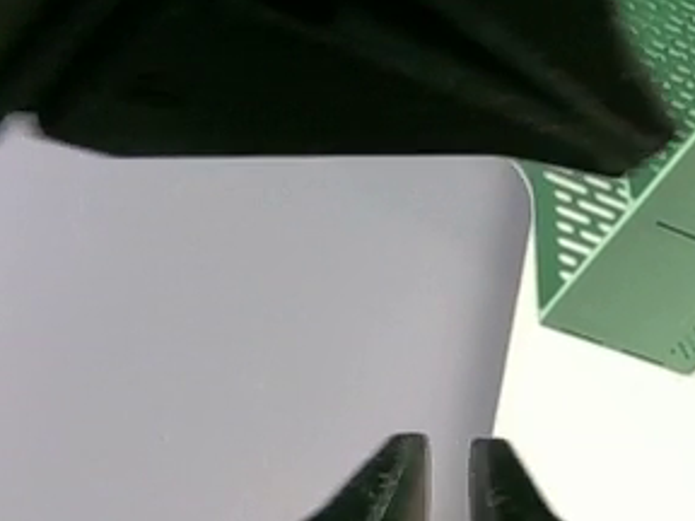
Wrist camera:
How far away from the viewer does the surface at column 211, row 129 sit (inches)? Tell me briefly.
Approximately 4.1 inches.
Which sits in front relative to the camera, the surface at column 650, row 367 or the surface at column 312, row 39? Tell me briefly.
The surface at column 312, row 39 is closer to the camera.
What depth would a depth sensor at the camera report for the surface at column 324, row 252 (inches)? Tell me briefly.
27.8 inches or so.
